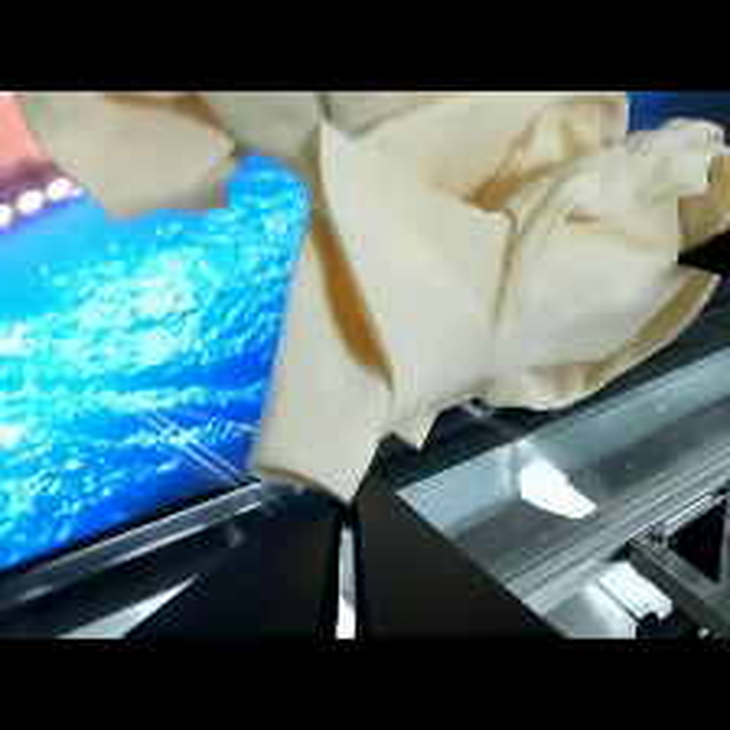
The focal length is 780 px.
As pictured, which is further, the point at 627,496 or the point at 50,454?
the point at 627,496

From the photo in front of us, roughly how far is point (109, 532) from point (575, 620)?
0.365 metres

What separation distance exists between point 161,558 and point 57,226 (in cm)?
15.5

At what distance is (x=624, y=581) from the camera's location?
570mm

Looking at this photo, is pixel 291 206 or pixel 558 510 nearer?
pixel 291 206

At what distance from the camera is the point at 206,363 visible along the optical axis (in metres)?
0.354

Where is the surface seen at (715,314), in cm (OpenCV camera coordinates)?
(27.3, -4.6, 56.9)

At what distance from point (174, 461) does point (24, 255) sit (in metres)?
0.111

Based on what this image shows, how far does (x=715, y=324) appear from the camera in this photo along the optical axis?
0.577 metres

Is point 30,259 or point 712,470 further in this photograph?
point 712,470

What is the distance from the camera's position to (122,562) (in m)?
0.352

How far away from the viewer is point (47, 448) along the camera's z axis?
32.3cm

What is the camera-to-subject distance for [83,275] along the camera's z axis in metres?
0.313

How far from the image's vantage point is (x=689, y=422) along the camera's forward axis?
0.567 m

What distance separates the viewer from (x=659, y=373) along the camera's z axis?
534 millimetres

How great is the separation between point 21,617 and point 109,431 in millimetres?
86

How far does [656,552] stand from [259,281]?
0.330m

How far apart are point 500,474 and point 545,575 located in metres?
0.086

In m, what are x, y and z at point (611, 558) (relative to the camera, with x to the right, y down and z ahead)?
(0.180, 0.121, 0.520)

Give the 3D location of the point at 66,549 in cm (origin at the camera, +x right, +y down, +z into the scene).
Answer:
(-11.8, 7.5, 33.9)

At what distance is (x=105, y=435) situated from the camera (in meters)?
0.336
